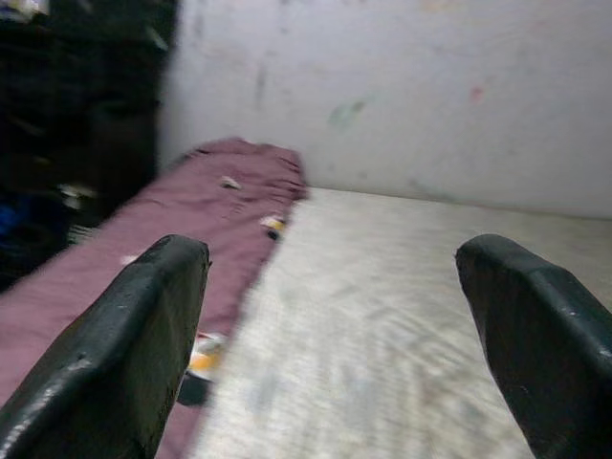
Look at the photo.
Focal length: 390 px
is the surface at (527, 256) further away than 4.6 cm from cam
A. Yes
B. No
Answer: A. Yes
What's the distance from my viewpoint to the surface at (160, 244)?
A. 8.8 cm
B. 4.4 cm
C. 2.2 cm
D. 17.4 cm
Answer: A. 8.8 cm
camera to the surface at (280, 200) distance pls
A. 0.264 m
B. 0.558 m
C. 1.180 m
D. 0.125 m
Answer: C. 1.180 m
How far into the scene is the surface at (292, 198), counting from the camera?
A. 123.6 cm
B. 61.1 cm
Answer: A. 123.6 cm
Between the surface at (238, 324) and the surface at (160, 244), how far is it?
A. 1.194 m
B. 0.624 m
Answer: B. 0.624 m
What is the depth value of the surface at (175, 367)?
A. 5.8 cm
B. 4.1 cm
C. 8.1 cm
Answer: C. 8.1 cm
